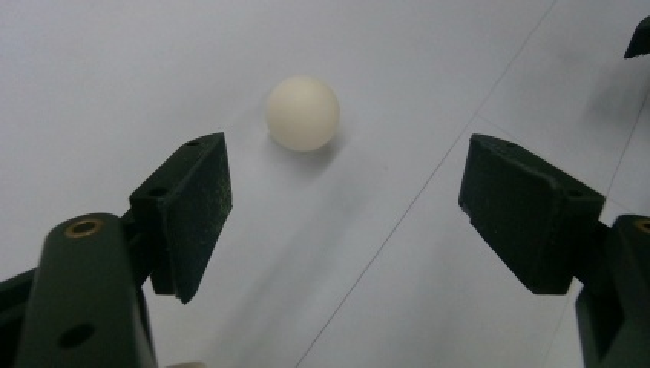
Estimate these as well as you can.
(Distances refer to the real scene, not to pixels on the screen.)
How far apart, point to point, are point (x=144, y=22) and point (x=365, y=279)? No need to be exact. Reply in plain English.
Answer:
roughly 22 cm
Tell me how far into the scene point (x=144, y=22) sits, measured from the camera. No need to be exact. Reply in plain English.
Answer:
23 cm from the camera.
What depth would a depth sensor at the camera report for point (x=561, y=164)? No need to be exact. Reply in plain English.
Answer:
Close to 21 cm.
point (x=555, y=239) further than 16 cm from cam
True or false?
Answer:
False
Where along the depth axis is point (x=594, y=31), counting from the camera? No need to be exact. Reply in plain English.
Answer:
Depth: 28 cm.
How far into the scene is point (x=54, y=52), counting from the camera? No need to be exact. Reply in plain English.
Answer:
It's 21 cm away.
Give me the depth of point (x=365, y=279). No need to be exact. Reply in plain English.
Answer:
Approximately 16 cm.
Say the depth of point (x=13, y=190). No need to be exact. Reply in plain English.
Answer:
That's 16 cm.
